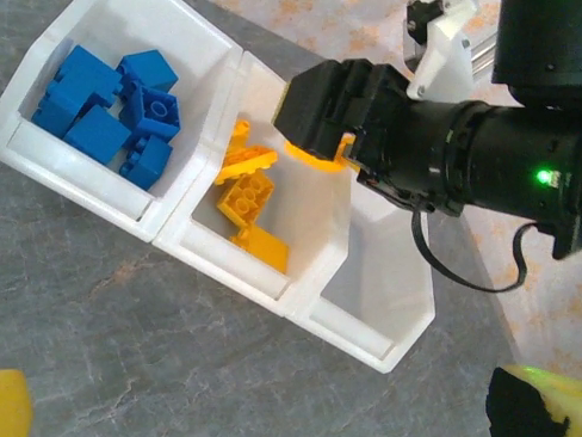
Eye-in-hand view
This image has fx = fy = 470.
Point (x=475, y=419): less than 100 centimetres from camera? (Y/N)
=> Y
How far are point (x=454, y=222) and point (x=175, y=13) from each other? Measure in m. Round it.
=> approx 0.52 metres
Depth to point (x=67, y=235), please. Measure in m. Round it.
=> Its depth is about 0.30 metres.
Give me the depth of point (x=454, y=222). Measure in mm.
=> The camera is 728 millimetres from point (x=454, y=222).
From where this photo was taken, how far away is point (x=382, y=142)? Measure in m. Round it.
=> Looks like 0.29 metres.
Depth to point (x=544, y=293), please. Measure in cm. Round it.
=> Depth: 70 centimetres.
